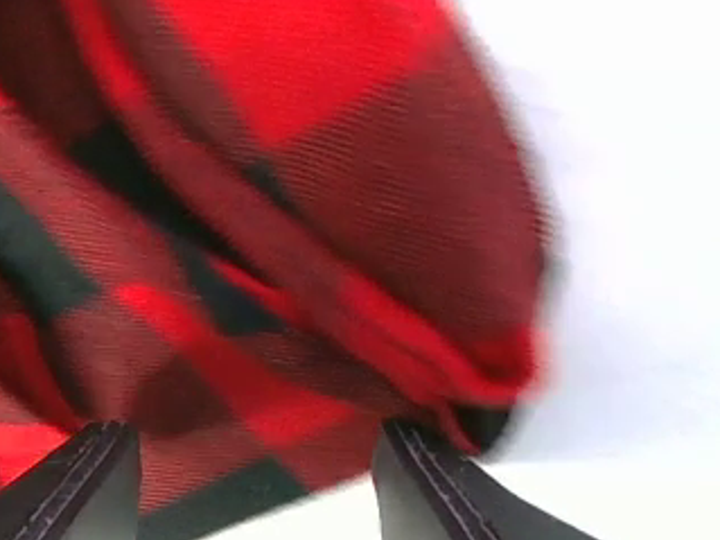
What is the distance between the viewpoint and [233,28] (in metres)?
0.120

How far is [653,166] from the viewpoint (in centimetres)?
12.4

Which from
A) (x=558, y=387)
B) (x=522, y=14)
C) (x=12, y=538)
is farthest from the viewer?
(x=558, y=387)

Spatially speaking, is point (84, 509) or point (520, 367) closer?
point (84, 509)

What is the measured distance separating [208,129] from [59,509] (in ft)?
0.189

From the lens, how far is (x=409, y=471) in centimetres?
12.2

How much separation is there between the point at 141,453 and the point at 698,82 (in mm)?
103

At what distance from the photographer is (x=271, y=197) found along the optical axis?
130 millimetres

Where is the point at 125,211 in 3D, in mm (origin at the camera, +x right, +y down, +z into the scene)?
(-34, -9, 128)

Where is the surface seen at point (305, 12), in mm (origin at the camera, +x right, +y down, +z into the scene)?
(-7, -33, 118)

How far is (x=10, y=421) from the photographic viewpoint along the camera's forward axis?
148mm

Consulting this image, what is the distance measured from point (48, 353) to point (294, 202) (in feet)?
0.177

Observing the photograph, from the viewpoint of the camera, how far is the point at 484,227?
4.96 inches

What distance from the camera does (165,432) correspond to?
0.505ft

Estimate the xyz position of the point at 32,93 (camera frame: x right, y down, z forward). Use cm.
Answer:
(-4.7, -2.5, 12.5)

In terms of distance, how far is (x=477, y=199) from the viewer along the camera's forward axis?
4.92 inches

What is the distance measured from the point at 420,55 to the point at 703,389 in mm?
67

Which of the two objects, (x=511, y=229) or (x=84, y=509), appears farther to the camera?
(x=511, y=229)

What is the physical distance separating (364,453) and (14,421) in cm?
6.1

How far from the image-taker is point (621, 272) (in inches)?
5.17

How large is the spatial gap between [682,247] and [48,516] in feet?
0.299

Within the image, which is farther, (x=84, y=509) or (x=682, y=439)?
(x=682, y=439)

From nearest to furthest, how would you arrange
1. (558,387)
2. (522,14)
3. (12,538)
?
(12,538) → (522,14) → (558,387)
